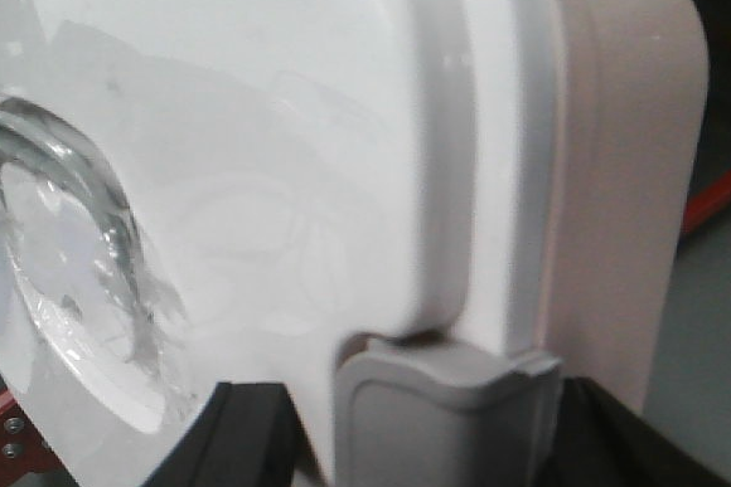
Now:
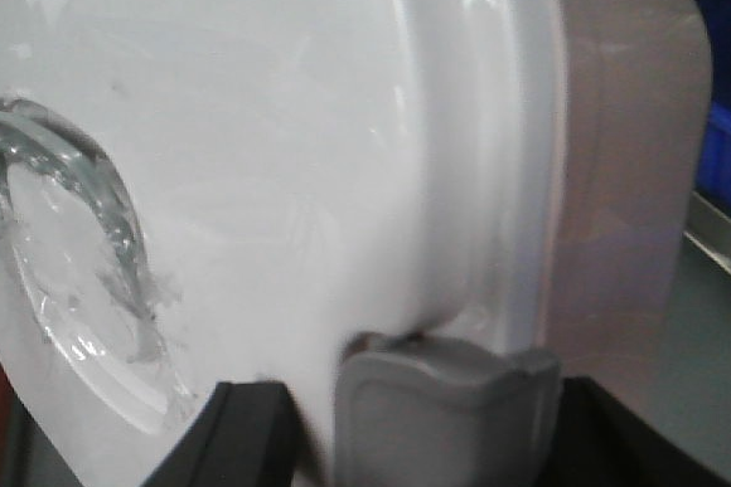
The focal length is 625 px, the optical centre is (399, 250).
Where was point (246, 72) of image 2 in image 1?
[247, 75]
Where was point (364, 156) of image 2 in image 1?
[367, 161]
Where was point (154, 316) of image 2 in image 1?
[151, 316]
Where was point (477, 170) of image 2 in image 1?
[479, 175]
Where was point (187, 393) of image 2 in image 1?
[185, 392]
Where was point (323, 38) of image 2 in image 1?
[325, 42]
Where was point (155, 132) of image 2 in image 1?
[154, 135]
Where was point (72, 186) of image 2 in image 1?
[67, 186]
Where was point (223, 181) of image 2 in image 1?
[223, 185]
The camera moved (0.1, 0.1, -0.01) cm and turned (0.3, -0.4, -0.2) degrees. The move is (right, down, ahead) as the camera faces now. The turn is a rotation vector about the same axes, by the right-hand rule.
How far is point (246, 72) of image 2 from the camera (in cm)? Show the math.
Same point in image 1: (247, 75)
Lens distortion: small
Corrected for the turn = (247, 75) rotated by (-0.3, 0.4, 0.2) degrees = (252, 78)
Parallax in x = 252 - 246 = 6 px, too small to triangulate
Estimated depth ≈ 9.6 cm
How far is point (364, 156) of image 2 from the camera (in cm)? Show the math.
Same point in image 1: (367, 161)
Lens distortion: small
Corrected for the turn = (367, 161) rotated by (-0.3, 0.4, 0.2) degrees = (372, 164)
Parallax in x = 372 - 364 = 8 px, too small to triangulate
Estimated depth ≈ 8.5 cm
